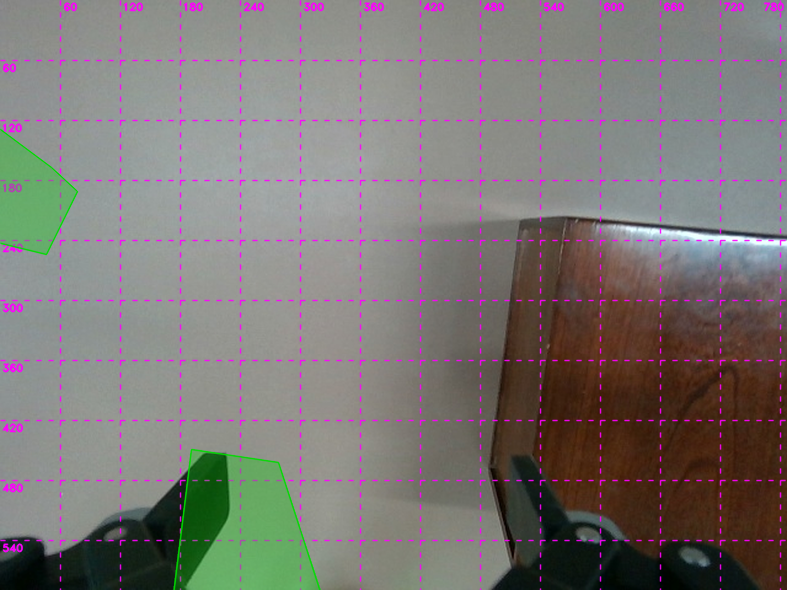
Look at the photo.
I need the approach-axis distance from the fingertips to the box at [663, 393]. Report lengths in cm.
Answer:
~25.0cm
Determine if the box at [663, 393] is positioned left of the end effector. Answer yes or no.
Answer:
No
